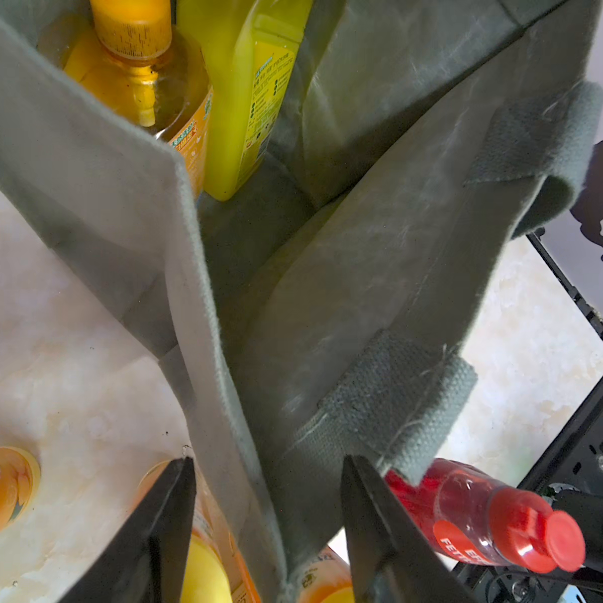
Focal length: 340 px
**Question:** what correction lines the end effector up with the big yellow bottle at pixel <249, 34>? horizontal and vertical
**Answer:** left by 0.010 m and up by 0.126 m

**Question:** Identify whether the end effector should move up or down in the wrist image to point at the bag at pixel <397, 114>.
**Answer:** up

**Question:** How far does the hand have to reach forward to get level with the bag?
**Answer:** 0.188 m

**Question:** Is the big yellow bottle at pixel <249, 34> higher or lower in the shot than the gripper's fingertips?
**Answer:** higher

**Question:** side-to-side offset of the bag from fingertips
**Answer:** right by 0.088 m

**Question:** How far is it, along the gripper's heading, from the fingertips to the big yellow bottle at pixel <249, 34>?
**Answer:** 0.192 m

